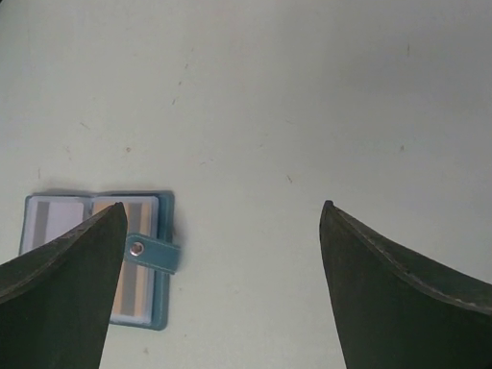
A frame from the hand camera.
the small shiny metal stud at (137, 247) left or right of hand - left
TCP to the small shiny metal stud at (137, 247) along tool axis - 62mm
